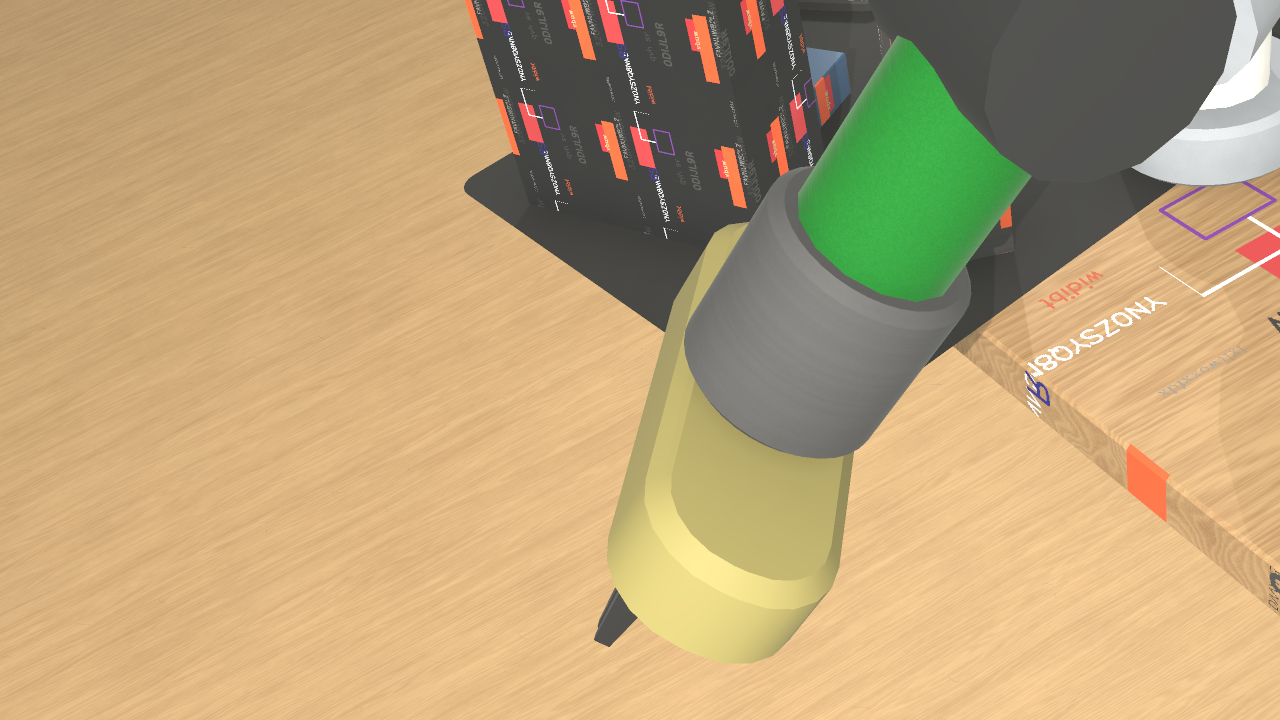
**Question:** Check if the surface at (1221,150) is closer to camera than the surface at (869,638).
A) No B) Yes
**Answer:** B)

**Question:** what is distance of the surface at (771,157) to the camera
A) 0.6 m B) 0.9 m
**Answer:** B)

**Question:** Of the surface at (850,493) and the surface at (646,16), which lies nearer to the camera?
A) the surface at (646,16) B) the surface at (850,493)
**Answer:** A)

